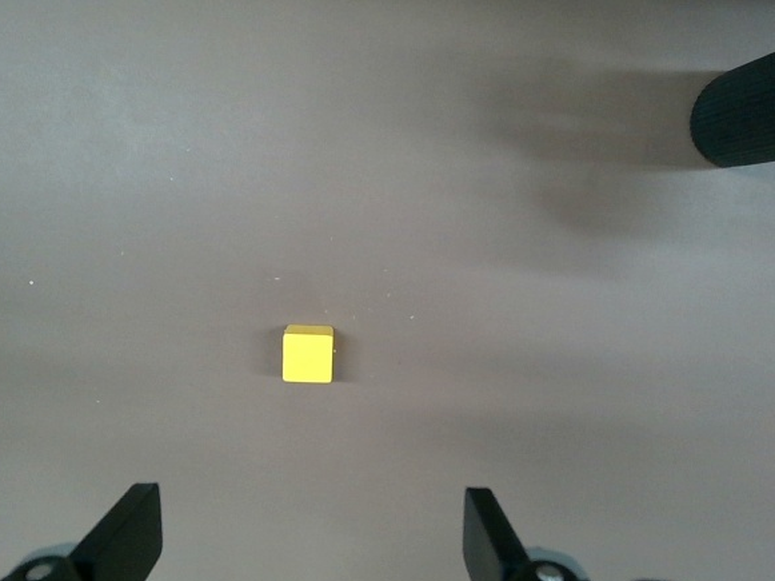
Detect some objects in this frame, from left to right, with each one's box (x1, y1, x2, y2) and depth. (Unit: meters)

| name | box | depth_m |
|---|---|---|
| yellow cube | [283, 325, 333, 383] | 0.518 |
| black cylinder | [691, 53, 775, 167] | 0.455 |

